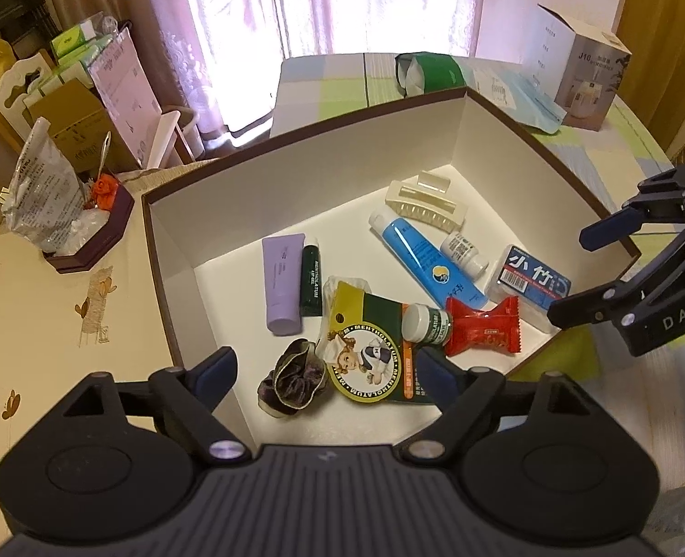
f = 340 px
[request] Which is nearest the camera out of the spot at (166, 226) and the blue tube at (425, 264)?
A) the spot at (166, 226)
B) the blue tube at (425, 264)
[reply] A) the spot at (166, 226)
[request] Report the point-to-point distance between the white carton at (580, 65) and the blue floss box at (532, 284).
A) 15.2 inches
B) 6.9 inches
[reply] A) 15.2 inches
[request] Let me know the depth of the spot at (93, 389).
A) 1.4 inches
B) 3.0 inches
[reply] B) 3.0 inches
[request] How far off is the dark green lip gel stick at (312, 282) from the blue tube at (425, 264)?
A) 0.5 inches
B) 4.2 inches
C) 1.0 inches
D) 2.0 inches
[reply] B) 4.2 inches
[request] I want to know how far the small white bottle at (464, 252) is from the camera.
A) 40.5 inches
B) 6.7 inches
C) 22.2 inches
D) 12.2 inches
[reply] D) 12.2 inches
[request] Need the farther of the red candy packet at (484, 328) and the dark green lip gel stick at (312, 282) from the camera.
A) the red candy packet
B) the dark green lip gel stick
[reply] B) the dark green lip gel stick
